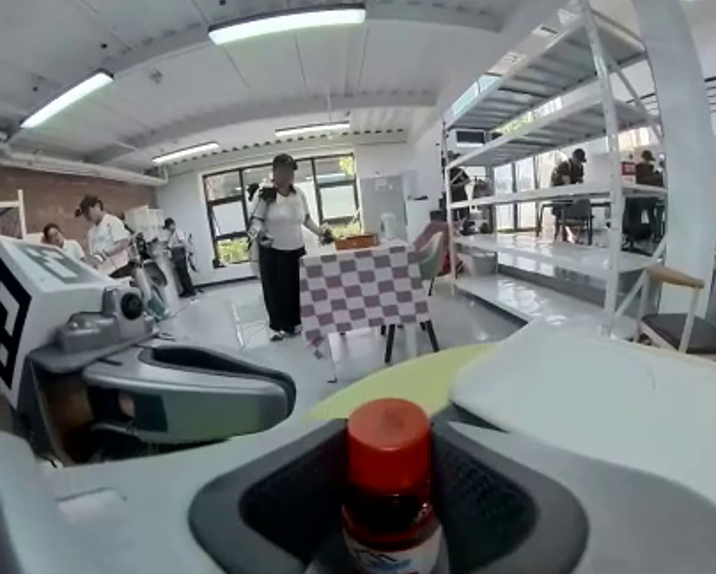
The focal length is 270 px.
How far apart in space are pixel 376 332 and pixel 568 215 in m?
3.210

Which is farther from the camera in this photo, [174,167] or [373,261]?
[174,167]

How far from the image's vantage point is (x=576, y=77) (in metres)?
1.176

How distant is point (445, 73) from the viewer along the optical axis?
289.3 centimetres

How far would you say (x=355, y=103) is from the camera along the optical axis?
355.5 cm

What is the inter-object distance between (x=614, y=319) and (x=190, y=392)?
5.258ft

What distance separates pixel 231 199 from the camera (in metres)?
5.323

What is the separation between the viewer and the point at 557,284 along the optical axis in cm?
195.4

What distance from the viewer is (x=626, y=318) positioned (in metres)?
1.225

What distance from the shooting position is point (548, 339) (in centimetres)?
18.8

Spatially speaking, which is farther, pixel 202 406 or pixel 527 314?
pixel 527 314

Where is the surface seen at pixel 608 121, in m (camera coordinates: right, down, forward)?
(1.063, -0.741, 0.754)

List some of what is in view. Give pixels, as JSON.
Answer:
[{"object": "small bottle", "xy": [387, 496]}]

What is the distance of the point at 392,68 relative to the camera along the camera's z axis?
2790mm

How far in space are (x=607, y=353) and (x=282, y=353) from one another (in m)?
2.295

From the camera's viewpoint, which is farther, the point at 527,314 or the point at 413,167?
the point at 413,167

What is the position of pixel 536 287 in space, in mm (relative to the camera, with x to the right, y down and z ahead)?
(1625, 4, 2128)

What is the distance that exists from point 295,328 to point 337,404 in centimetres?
251.4
